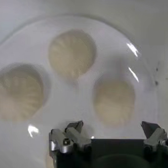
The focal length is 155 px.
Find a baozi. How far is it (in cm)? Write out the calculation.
Pixel: (114, 101)
Opposite edges: (113, 126), (114, 76)
Apparent size = sqrt((114 - 113)**2 + (126 - 76)**2) = 50 px
Actual size ~ 9.8 cm
Depth = focal length * actual size / apparent size = 155 * 9.8 / 50 = 30.4 cm
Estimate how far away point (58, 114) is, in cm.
28.4
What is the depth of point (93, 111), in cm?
29.8
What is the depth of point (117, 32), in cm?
29.1
